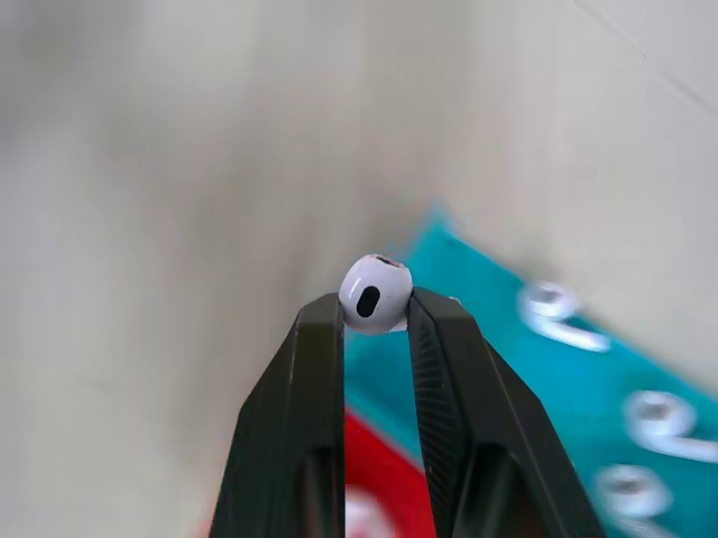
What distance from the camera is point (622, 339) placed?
0.178 metres

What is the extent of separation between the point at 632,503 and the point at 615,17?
0.729ft

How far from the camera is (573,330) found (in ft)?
0.585

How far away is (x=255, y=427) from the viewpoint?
63 millimetres

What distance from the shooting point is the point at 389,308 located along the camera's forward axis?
0.095 meters

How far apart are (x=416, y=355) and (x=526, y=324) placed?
0.114 metres

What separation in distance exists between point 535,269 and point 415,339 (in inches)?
4.88

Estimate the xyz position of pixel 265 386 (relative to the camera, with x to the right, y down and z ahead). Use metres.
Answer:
(-0.014, 0.018, 0.068)

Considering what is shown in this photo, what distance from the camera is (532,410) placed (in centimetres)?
6.4

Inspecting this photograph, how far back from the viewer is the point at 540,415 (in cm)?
6.3

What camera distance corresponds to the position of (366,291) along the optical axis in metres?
0.094

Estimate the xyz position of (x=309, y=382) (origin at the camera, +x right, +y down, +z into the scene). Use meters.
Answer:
(-0.007, 0.017, 0.065)

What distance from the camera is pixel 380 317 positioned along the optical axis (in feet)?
0.312

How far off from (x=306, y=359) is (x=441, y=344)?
0.022 meters

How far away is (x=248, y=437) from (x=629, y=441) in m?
0.165

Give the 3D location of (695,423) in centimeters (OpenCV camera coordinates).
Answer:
(12.9, 5.8, 16.5)

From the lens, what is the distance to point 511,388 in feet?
0.216
